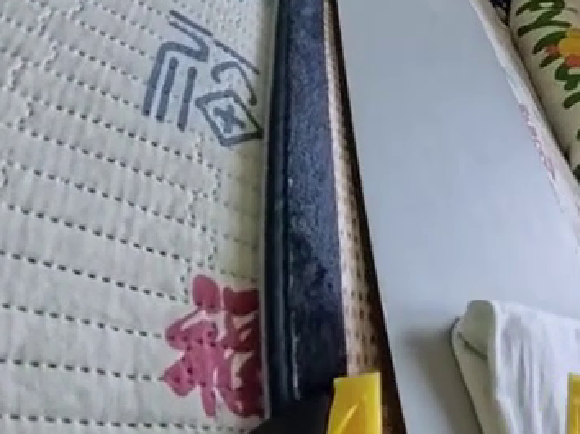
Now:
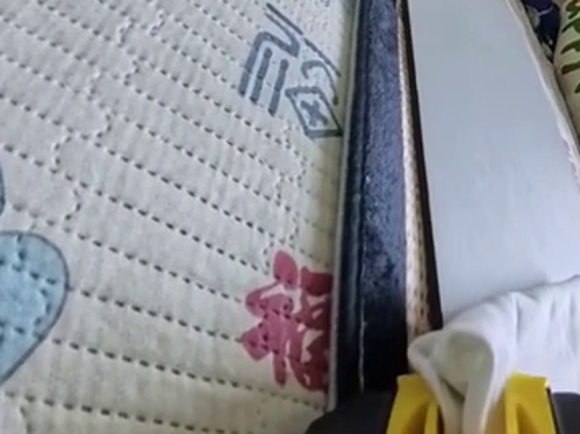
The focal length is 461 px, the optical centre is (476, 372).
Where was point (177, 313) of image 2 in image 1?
[94, 362]
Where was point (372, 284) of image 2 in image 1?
[302, 294]
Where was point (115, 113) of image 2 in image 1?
[11, 164]
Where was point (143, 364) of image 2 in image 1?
[66, 421]
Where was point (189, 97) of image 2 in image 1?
[88, 129]
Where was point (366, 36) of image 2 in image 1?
[286, 26]
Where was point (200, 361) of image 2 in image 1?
[123, 407]
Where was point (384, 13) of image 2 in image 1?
out of view
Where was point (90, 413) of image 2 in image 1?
out of view
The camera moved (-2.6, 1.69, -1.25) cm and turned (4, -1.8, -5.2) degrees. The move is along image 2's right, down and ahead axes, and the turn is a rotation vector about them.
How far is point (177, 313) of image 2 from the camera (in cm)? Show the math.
Match in image 1: (94, 362)
Lens distortion: too large to triangulate
Estimated depth: about 16.7 cm
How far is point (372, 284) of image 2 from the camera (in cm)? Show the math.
Match in image 1: (302, 294)
Lens distortion: too large to triangulate
Estimated depth: about 26.5 cm
